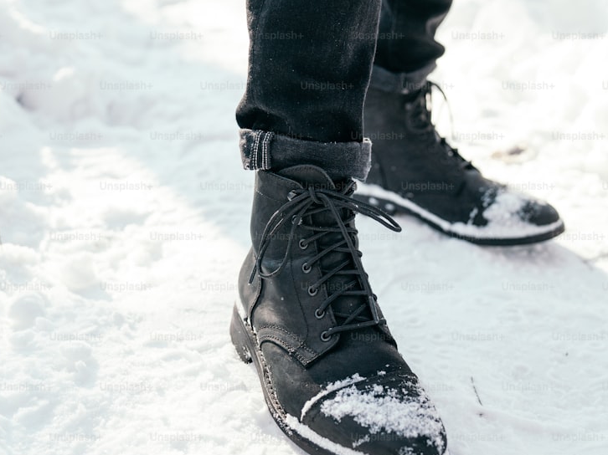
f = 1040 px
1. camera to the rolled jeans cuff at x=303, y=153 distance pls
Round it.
Seen from the camera, the rolled jeans cuff at x=303, y=153 lies at a depth of 42 inches.
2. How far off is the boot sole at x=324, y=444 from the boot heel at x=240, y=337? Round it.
The segment joining the boot heel at x=240, y=337 and the boot sole at x=324, y=444 has a length of 8 inches.
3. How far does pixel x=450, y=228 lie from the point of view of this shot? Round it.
Measured from the camera, pixel x=450, y=228 is 56 inches away.
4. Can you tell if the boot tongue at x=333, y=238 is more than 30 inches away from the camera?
Yes.
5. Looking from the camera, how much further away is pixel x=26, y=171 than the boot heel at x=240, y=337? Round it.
Along the optical axis, pixel x=26, y=171 is offset behind the boot heel at x=240, y=337 by 14 inches.
